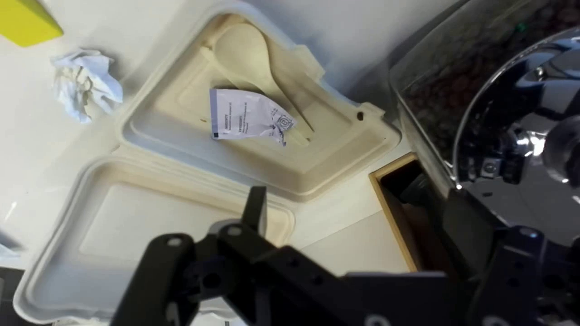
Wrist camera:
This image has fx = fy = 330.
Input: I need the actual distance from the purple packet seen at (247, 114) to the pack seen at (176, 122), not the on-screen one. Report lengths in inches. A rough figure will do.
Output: roughly 2in
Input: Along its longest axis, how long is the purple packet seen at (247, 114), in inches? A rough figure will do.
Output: roughly 3in
